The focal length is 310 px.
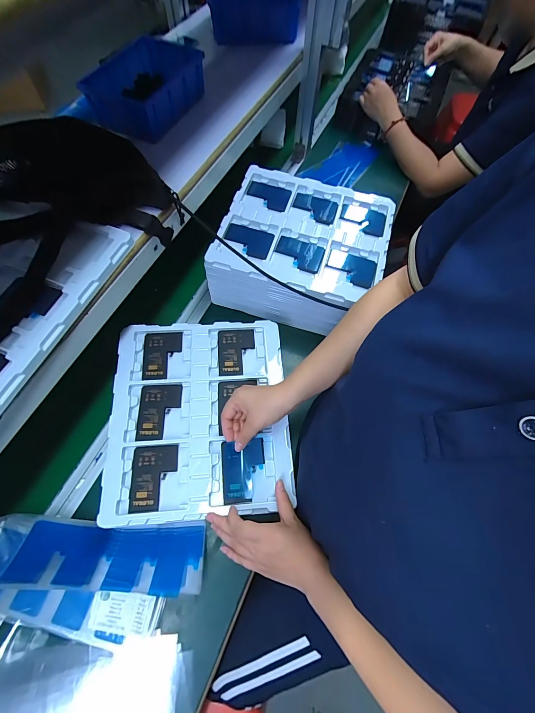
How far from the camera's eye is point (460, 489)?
172 mm

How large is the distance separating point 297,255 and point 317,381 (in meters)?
0.275

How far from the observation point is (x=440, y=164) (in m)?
0.817

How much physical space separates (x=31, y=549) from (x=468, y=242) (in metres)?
0.621

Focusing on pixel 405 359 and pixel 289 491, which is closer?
pixel 405 359

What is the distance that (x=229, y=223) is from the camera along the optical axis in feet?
1.992

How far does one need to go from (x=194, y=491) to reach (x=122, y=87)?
0.738m

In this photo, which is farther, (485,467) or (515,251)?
(515,251)

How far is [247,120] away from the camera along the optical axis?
596 mm

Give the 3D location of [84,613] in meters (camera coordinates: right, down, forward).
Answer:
(-0.246, 0.345, 0.422)

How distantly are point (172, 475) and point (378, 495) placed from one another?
345mm

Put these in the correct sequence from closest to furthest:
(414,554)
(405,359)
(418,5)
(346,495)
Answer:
(414,554) → (405,359) → (346,495) → (418,5)

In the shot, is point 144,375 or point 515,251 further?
point 144,375

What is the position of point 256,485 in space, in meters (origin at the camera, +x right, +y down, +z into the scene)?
(-0.016, 0.194, 0.474)

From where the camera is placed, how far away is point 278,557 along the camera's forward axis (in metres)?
0.401

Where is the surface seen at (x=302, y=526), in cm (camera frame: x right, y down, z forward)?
(4.7, 23.0, 42.5)

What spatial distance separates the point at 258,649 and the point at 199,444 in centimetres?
30.0

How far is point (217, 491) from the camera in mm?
465

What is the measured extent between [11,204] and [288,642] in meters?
0.733

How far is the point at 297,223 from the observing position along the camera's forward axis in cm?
61.4

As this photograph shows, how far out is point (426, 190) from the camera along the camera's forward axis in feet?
2.800

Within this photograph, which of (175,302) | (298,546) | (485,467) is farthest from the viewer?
(175,302)

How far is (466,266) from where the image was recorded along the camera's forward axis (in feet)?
0.709
